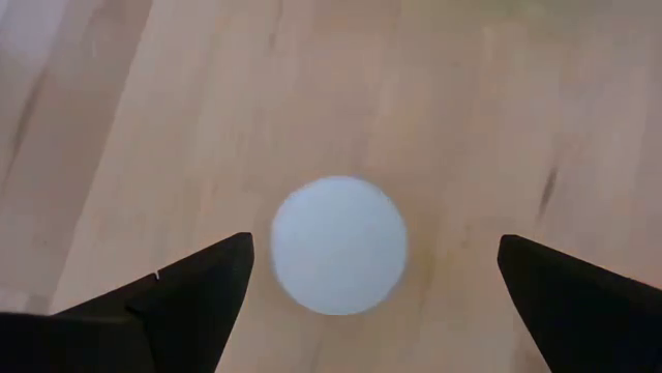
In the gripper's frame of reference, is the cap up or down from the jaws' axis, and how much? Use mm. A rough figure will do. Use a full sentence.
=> According to the wrist camera, the cap sits relative to the claw's center line at 1mm up.
